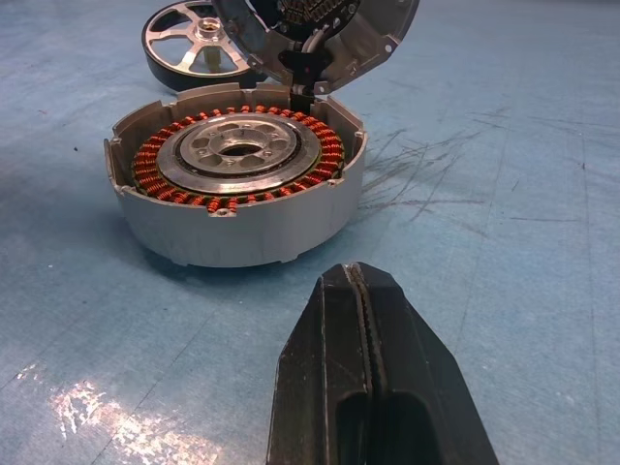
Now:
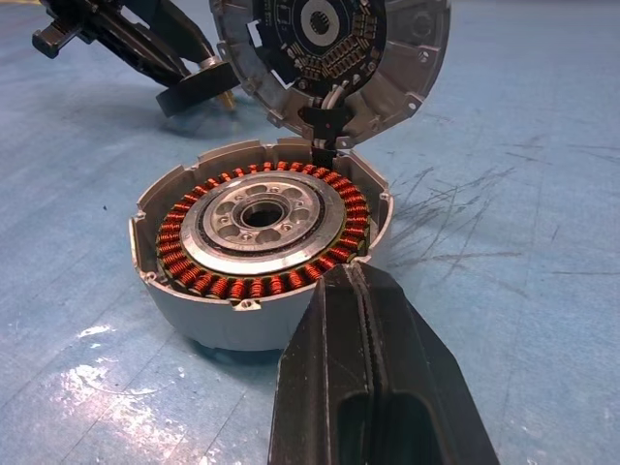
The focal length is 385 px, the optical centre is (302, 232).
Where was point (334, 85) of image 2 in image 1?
[315, 30]
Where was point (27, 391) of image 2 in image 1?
out of view
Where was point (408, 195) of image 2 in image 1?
[380, 150]
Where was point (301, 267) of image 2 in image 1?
[276, 190]
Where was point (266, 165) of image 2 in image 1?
[245, 108]
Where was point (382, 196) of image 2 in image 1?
[356, 134]
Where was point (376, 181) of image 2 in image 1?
[351, 122]
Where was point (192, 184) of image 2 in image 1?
[169, 121]
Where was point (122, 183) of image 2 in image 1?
[94, 128]
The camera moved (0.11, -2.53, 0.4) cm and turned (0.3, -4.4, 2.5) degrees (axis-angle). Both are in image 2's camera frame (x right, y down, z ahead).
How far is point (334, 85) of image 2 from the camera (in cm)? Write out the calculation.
Match in image 1: (315, 30)
Lens distortion: small
Without the rotation = (315, 30) rotated by (-0.3, 4.4, -2.5) degrees = (336, 31)
Parallax in y = 31 - 85 = -54 px
Pixels from centre = 31 - 232 = -201 px
Depth = (focal length * move down - pixels from centre * move ahead) / parallax = (385 * (-2.53) - (-201) * 0.4) / (-54) = (-974.05 - (-80.4)) / (-54) = -893.65 / (-54) = 16.5 cm
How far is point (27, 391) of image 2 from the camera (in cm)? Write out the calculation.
Match in image 1: out of view, so can't triangulate
Depth ≈ 13.3 cm
